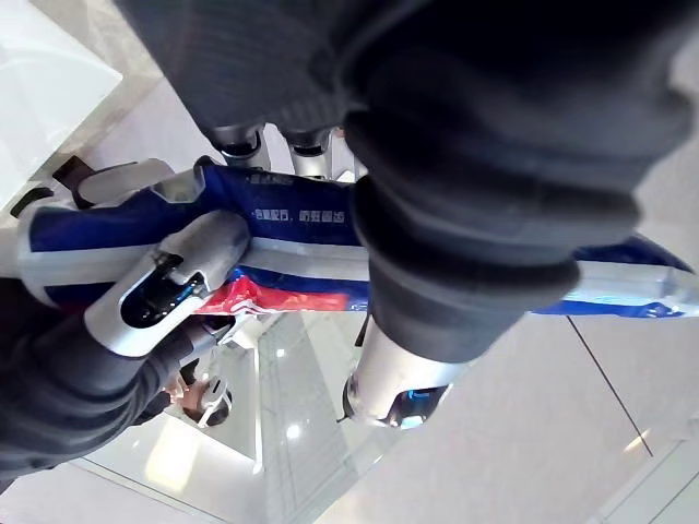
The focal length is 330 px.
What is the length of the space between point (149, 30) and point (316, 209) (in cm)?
6.2

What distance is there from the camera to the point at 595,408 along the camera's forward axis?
36.88 inches

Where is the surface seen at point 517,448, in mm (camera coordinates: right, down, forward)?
(441, 483, 932)

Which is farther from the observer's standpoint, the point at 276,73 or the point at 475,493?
the point at 475,493

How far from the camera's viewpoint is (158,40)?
0.069 metres

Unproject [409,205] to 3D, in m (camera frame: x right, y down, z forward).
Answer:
(0.011, -0.015, 0.072)

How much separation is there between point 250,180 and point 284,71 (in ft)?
0.152

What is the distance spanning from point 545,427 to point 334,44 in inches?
43.86

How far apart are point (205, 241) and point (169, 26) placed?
49 mm

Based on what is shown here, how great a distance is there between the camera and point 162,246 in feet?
0.297

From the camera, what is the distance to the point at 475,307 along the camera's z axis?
7.3 centimetres

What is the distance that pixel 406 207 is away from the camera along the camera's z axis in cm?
7.2

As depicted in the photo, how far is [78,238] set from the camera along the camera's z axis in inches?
3.97

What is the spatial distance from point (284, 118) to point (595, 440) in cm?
123.0

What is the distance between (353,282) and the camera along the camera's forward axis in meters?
0.119

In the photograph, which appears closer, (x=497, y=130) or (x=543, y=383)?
(x=497, y=130)

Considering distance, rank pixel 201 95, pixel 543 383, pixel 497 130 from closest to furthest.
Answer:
pixel 497 130, pixel 201 95, pixel 543 383

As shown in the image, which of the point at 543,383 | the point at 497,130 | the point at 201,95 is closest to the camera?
the point at 497,130

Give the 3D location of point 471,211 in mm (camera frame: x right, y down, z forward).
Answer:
(22, -12, 66)

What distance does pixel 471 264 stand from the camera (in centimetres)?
7.4

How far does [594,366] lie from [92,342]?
3.681 ft

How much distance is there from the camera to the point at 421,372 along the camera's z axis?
0.113 meters
